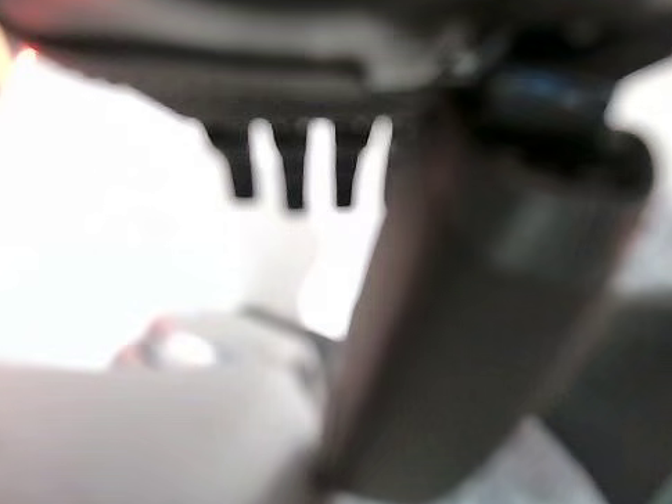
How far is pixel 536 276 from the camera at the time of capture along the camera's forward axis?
0.05 meters

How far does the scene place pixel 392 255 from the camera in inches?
2.81

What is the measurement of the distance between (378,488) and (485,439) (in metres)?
0.03

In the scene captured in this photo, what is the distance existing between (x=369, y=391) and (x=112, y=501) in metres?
0.07

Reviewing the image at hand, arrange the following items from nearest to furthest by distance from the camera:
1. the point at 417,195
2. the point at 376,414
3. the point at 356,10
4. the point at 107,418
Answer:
the point at 356,10 → the point at 417,195 → the point at 376,414 → the point at 107,418

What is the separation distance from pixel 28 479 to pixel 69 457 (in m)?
0.01

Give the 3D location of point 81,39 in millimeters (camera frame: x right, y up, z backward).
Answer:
(-26, 22, -43)

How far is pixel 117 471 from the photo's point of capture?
109mm

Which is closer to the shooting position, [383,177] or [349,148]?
[383,177]

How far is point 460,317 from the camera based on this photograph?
0.06 m

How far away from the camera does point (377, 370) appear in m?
0.08

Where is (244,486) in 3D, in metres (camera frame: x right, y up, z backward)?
(-0.029, -0.075, -0.134)

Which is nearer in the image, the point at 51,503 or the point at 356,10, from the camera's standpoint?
the point at 356,10

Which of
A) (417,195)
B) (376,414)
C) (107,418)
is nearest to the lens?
(417,195)

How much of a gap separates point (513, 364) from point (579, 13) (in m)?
0.04

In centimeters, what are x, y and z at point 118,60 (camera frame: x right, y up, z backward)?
(-2.4, 2.1, -4.6)

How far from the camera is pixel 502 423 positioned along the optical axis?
7.2 centimetres

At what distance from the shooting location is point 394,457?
0.09 meters

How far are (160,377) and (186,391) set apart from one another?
1.1 cm

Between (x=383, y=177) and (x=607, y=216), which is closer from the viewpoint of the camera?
(x=607, y=216)

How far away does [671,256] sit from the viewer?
502mm

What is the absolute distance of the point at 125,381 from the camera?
0.456 feet

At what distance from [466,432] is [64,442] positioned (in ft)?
0.33
